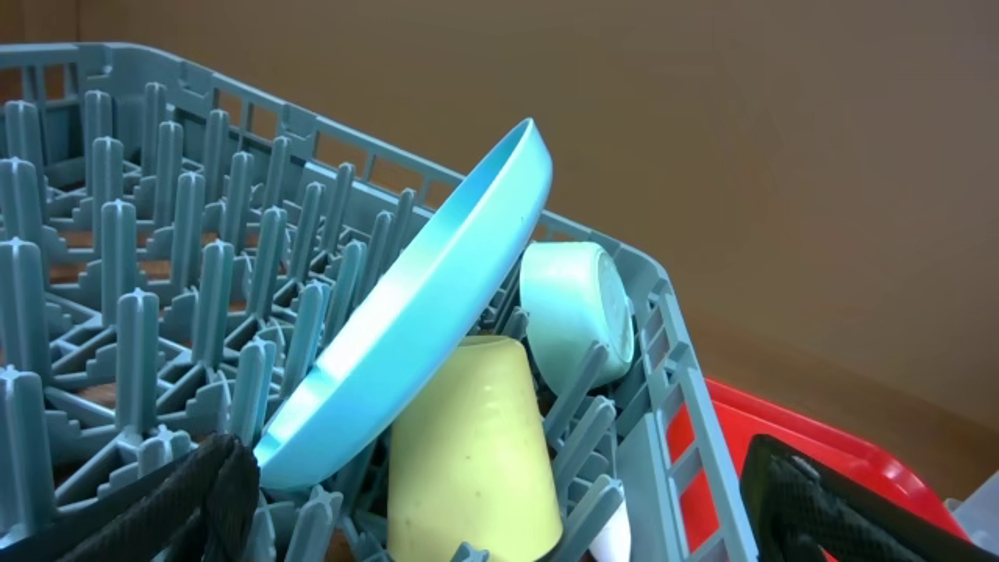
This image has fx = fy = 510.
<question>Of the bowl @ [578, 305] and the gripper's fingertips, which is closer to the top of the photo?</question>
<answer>the bowl @ [578, 305]</answer>
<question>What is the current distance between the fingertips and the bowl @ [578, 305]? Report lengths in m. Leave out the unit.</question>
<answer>0.234</answer>
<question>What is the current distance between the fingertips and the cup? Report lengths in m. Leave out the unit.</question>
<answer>0.111</answer>
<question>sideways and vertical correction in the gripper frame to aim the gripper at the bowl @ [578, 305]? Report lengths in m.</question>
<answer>0.050 to the right; 0.082 down</answer>
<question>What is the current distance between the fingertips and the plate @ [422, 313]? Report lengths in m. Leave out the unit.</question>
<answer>0.079</answer>
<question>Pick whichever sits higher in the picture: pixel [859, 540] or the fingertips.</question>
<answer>the fingertips</answer>
